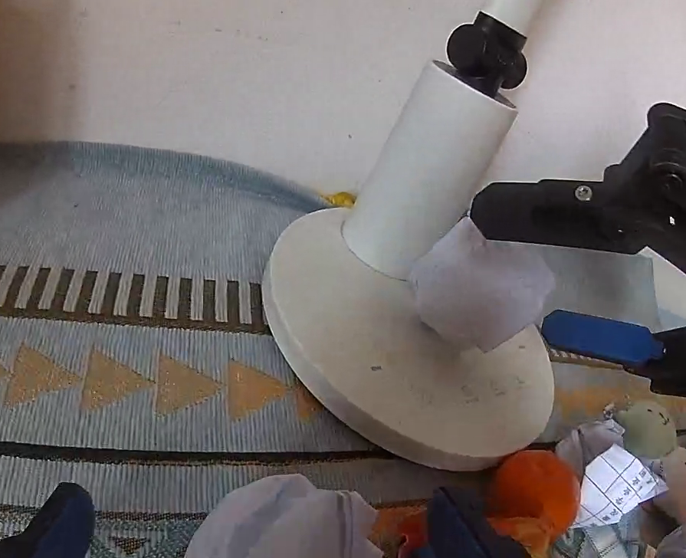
- Please determine how far apart the spot at (232, 31) and the spot at (267, 224) are.
A. 10.6 cm
B. 16.5 cm
C. 6.8 cm
D. 4.4 cm
- A
- Estimate the camera's range to the spot at (232, 31).
A. 9.6 cm
B. 21.1 cm
C. 14.2 cm
- B
- Looking at this photo, is the spot at (186, 120) or the spot at (43, 536) farther from where the picture was taken?
A. the spot at (186, 120)
B. the spot at (43, 536)
- A
